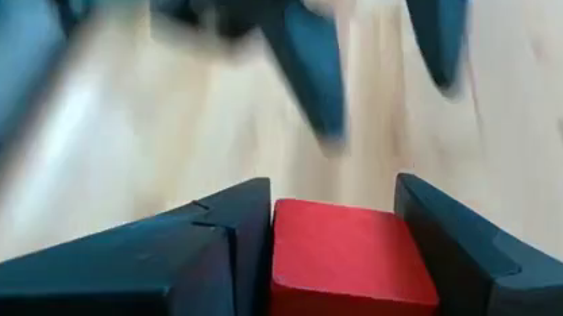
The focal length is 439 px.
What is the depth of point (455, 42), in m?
0.138
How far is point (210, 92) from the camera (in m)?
0.407
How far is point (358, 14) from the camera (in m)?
0.395
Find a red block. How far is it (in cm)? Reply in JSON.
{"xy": [288, 267], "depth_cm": 7.8}
